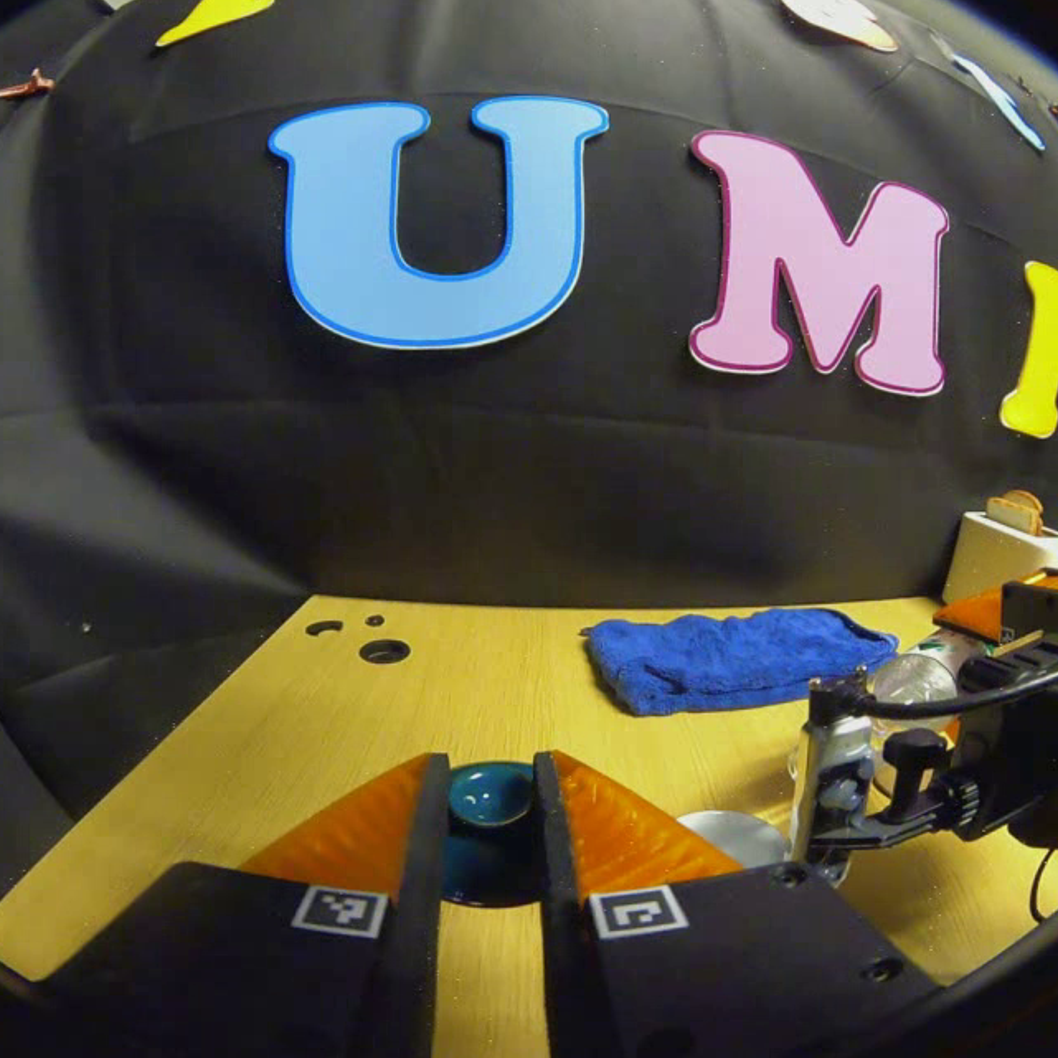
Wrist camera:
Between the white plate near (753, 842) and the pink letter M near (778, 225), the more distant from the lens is the pink letter M.
